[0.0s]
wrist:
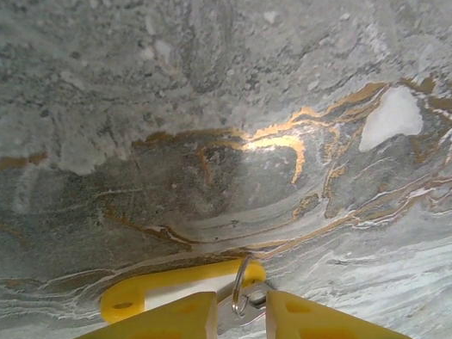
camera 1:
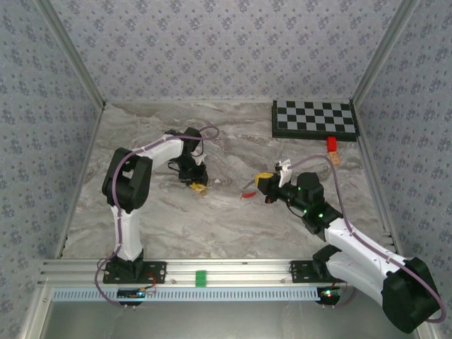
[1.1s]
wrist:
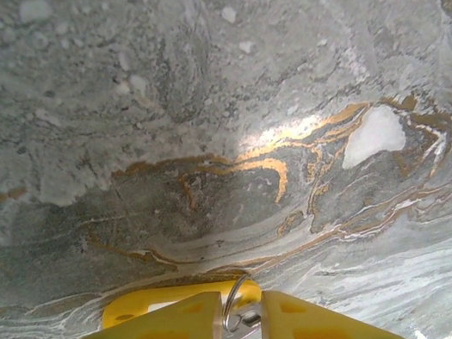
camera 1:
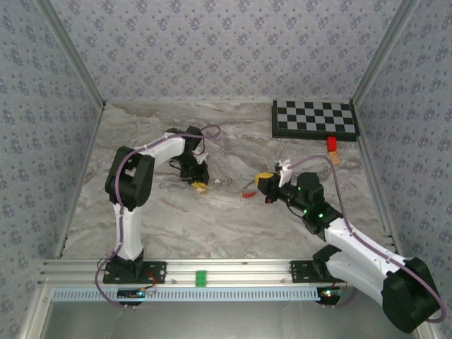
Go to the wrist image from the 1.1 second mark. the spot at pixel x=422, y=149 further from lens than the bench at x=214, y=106 yep
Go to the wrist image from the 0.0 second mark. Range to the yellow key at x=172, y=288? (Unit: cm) 9.5 cm
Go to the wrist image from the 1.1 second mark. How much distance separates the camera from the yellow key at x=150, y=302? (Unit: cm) 9.2 cm
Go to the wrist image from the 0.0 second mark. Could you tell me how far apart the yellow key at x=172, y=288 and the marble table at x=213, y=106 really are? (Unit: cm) 5.3 cm
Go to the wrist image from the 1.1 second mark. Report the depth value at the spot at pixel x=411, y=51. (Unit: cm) 8.2 cm
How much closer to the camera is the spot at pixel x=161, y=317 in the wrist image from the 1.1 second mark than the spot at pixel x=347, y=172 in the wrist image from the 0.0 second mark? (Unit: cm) 2.3 cm
